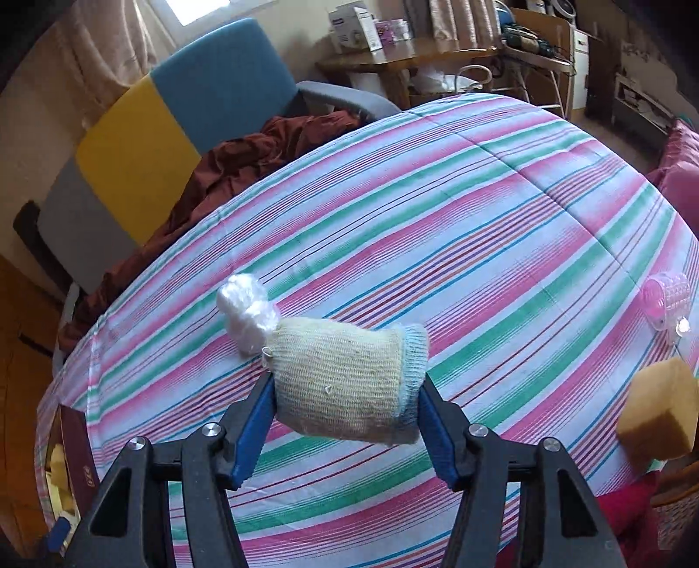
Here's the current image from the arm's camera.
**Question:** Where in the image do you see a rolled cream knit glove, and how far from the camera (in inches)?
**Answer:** (345, 385), 4.1in

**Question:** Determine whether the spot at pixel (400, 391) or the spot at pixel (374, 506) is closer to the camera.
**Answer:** Pretty sure it's the spot at pixel (400, 391).

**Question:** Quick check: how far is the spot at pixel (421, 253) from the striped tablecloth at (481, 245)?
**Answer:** Looks like 2.1in.

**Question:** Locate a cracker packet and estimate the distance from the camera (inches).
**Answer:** I'd need a view that shows the cracker packet, and this one doesn't.

